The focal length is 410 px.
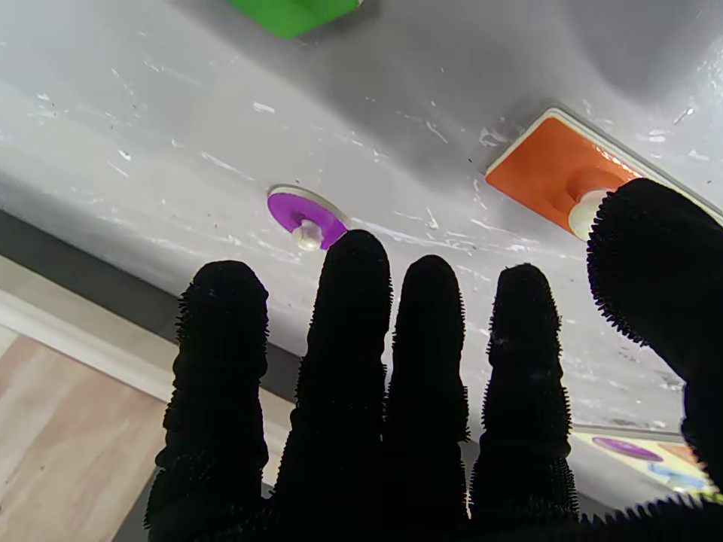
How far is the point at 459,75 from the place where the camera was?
94 millimetres

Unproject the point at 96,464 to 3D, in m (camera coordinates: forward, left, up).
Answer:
(0.479, 0.292, -0.214)

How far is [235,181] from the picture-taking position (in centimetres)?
19.2

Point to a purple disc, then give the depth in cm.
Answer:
(301, 214), 18.3 cm

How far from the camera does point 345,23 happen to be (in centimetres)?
9.6

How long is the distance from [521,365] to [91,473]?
0.541m

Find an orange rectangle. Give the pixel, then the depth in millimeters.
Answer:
(550,170), 103 millimeters

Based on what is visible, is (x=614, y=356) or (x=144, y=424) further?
(x=144, y=424)

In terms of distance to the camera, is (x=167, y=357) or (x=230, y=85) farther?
(x=167, y=357)

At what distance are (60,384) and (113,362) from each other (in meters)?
0.054

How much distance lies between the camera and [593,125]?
0.293ft

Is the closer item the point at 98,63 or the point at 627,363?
the point at 98,63

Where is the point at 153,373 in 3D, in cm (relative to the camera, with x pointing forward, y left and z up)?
(51.5, 24.6, -12.2)

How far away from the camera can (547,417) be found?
0.098 metres

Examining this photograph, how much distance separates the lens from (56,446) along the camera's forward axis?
18.59 inches

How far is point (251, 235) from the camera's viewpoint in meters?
0.245

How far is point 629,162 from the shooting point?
91mm

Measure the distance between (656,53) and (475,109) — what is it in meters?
0.039

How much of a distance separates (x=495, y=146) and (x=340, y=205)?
2.97 inches
